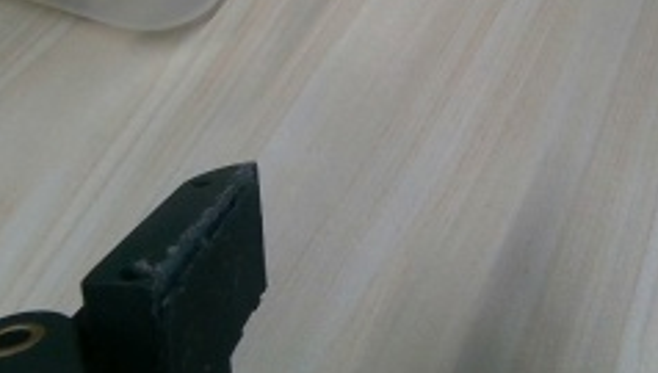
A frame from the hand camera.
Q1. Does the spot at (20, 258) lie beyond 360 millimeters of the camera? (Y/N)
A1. N

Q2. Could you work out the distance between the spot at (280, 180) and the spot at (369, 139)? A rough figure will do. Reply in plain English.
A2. 27 millimeters

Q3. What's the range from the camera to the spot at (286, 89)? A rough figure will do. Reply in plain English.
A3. Somewhere near 178 millimeters.

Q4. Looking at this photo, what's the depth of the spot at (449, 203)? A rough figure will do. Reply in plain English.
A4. The camera is 158 millimeters from the spot at (449, 203).

